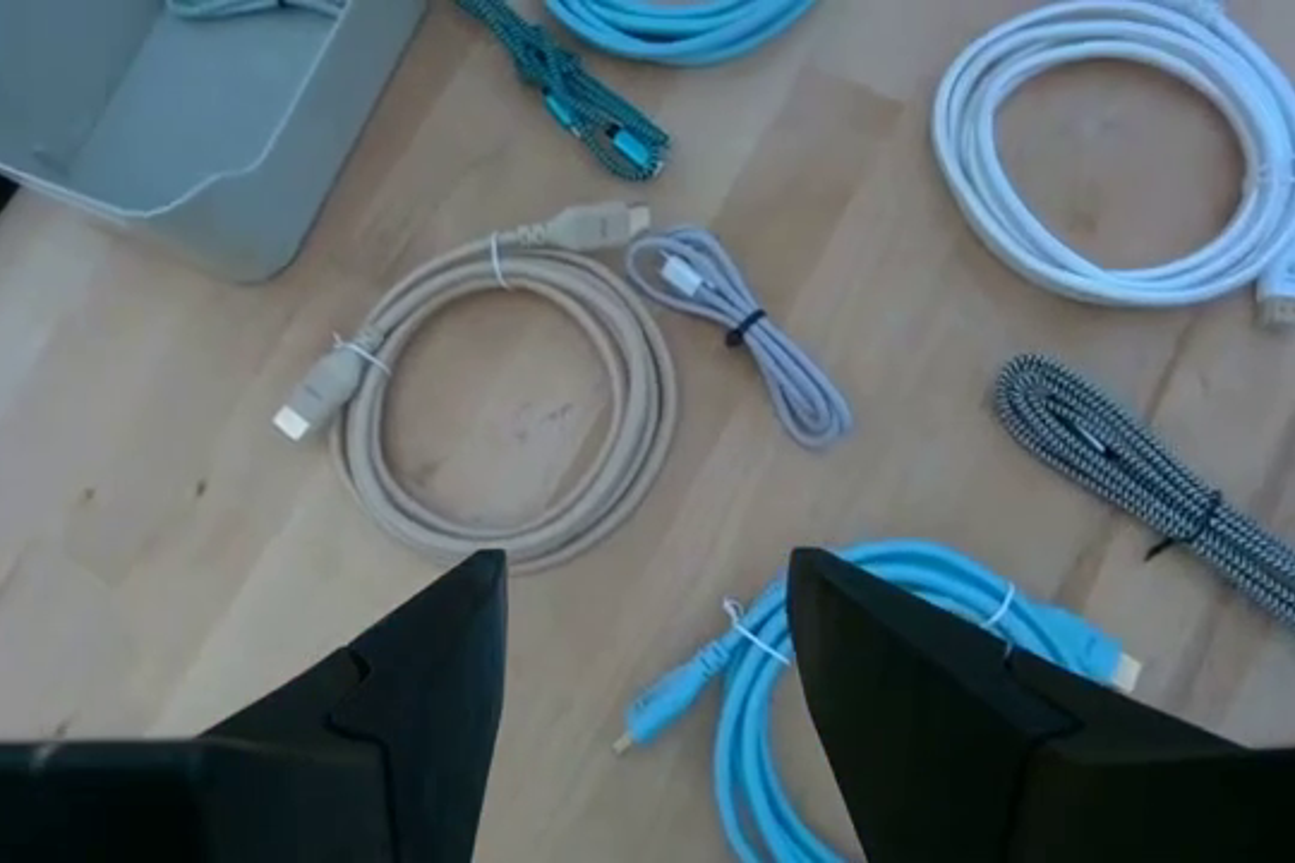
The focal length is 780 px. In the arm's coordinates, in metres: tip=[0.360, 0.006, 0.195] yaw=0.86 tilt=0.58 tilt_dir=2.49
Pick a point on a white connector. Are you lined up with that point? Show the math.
White connector: pixel (1289, 286)
Spot straight below the gripper: (621, 607)
Error right in the image: about 0.261 m
Error up in the image: about 0.121 m
Image right, in the arm's axes = (cos(yaw), sin(yaw)) = (cos(0.86), sin(0.86)) = (0.652, 0.758)
Image up, in the arm's axes = (-sin(yaw), cos(yaw)) = (-0.758, 0.652)
Move = error right * image right + error up * image up = 0.261 * (0.652, 0.758) + 0.121 * (-0.758, 0.652) = (0.078, 0.277) m
New position = tip + move = (0.360, 0.006) + (0.078, 0.277) = (0.438, 0.283) m
Distance to move = sqrt(0.078^2 + 0.277^2) = 0.288 m
Lined up (within 0.02 m)? 0.288 >= 0.02, so no
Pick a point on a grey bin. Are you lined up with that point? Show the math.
Grey bin: pixel (173, 121)
Spot straight below the gripper: (621, 607)
Error right in the image: about -0.210 m
Error up in the image: about 0.228 m
Image right, in the arm's axes = (cos(yaw), sin(yaw)) = (cos(0.86), sin(0.86)) = (0.652, 0.758)
Image up, in the arm's axes = (-sin(yaw), cos(yaw)) = (-0.758, 0.652)
Move = error right * image right + error up * image up = -0.210 * (0.652, 0.758) + 0.228 * (-0.758, 0.652) = (-0.310, -0.011) m
New position = tip + move = (0.360, 0.006) + (-0.310, -0.011) = (0.050, -0.005) m
Distance to move = sqrt((-0.310)^2 + (-0.011)^2) = 0.310 m
Lined up (within 0.02 m)? 0.310 >= 0.02, so no
